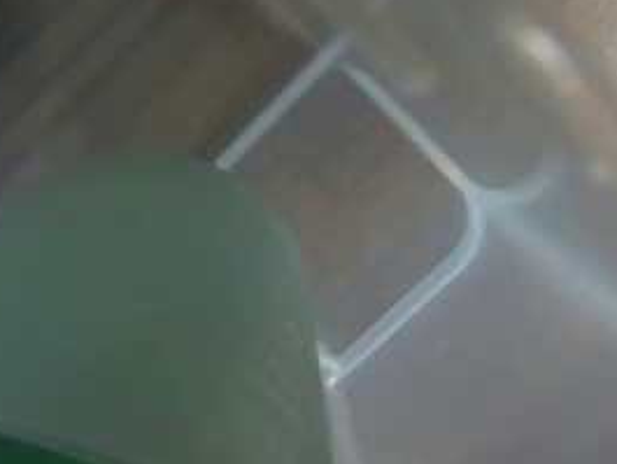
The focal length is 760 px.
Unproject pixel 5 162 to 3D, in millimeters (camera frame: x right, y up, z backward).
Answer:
(-80, 18, -203)

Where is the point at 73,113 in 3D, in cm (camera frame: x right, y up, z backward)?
(-6.1, 3.1, -20.0)

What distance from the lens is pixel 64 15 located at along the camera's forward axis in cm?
19.1

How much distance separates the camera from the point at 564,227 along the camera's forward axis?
23.2 centimetres

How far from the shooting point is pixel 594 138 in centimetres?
22.2

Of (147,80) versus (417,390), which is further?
(417,390)

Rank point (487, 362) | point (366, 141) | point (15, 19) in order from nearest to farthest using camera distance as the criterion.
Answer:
point (15, 19) → point (366, 141) → point (487, 362)

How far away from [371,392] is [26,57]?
14.3cm

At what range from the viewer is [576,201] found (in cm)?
22.9

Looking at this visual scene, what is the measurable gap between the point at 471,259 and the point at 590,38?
2.85 inches

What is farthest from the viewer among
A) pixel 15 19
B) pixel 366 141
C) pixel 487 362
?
pixel 487 362

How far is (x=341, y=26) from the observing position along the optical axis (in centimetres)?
20.0

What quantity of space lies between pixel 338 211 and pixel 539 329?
0.08 m

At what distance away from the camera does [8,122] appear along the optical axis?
0.20 metres

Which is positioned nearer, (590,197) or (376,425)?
(590,197)

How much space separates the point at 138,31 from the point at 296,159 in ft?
0.17

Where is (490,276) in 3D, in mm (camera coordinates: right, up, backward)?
(57, -14, -235)

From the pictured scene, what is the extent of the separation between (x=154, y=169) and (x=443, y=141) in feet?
0.27

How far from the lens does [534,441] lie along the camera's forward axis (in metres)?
0.26

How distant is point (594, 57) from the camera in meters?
0.21

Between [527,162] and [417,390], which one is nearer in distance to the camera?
[527,162]

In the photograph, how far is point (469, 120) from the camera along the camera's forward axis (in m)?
0.21

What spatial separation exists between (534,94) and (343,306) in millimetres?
84
